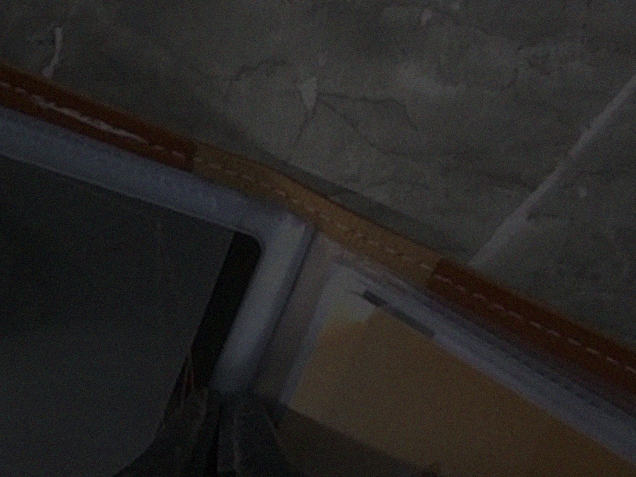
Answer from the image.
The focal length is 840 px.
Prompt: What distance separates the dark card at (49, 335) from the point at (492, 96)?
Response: It comes to 3.3 inches.

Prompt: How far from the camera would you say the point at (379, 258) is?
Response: 5.1 inches.

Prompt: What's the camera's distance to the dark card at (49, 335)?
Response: Around 5.6 inches.

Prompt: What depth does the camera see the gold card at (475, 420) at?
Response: Approximately 5.0 inches.

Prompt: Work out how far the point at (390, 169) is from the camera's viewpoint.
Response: The camera is 5.2 inches from the point at (390, 169).

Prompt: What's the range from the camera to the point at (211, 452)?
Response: It's about 4.4 inches away.

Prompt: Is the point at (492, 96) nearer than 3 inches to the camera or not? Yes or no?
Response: no

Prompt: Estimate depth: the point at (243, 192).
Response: 5.3 inches.

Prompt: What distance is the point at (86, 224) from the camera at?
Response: 5.4 inches.

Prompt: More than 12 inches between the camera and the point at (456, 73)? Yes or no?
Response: no

